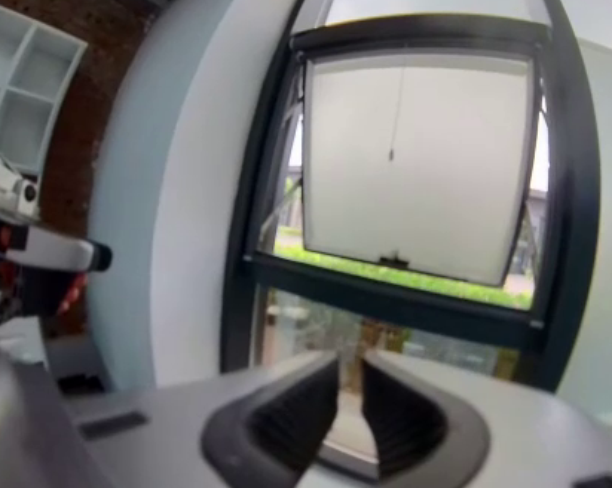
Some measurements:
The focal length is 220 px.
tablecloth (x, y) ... No tablecloth in this image
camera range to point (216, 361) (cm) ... 76
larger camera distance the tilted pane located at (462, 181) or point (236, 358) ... point (236, 358)
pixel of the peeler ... Not in view
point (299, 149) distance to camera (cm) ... 88
